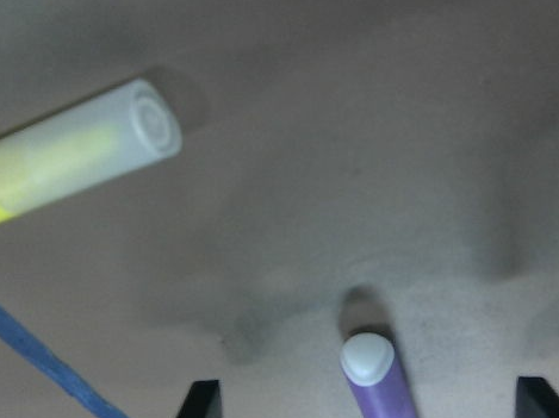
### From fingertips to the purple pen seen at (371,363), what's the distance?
0.017 m

